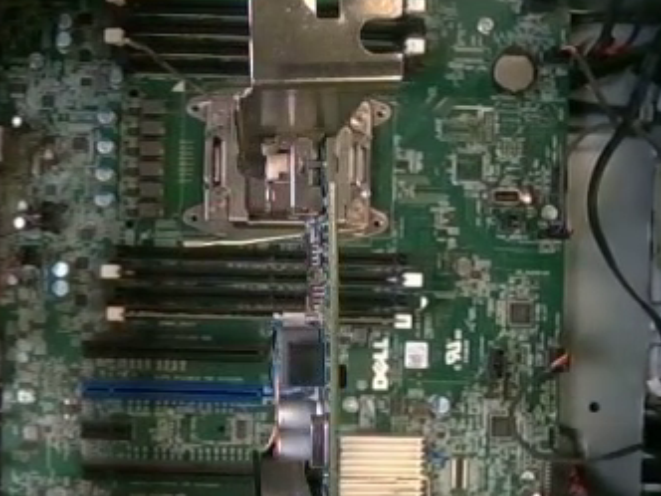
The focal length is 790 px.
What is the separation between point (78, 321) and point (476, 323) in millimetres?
202

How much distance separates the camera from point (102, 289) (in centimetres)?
38.2

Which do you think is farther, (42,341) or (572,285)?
(572,285)

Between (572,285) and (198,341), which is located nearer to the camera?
(198,341)

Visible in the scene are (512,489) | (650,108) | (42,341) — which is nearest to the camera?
(42,341)

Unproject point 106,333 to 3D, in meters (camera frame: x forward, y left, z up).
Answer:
(0.382, 0.112, -0.043)

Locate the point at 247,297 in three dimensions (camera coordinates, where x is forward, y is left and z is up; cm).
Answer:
(39.2, 4.2, -2.5)

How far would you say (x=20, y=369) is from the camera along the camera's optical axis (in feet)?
1.238

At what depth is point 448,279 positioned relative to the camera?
409mm

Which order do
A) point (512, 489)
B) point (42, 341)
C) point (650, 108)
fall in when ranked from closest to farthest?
1. point (42, 341)
2. point (512, 489)
3. point (650, 108)

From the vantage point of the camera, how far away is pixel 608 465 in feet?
1.378

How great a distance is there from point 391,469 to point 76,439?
0.159 m

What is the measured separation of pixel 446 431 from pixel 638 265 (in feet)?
0.449

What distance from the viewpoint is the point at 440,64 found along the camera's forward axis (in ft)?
1.361

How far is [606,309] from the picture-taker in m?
0.433

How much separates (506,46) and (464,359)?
15.9 cm

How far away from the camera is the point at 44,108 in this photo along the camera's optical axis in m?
0.388

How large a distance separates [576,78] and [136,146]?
230 millimetres

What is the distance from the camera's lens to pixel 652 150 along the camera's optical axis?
440 mm

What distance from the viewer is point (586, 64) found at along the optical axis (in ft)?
1.306

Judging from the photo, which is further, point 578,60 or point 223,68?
point 578,60

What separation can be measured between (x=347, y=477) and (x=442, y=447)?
0.172ft

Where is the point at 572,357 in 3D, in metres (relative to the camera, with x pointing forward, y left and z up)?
(0.428, -0.126, -0.058)
